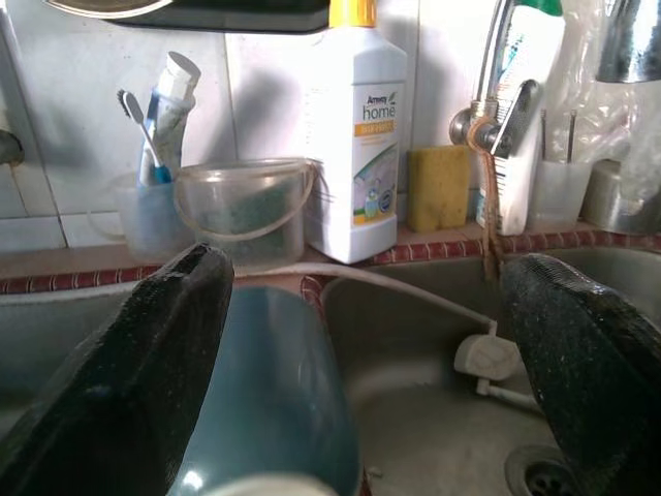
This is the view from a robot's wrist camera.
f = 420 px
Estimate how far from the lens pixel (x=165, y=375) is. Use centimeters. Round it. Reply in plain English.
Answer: The camera is 6 cm from pixel (x=165, y=375).
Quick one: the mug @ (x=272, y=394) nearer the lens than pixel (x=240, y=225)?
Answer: yes
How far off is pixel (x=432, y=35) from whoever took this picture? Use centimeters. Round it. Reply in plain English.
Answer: Roughly 43 cm from the viewpoint.
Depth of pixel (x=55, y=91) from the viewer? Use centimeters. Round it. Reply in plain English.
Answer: I'd estimate 39 cm.
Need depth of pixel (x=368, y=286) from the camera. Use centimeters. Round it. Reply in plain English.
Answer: That's 41 cm.
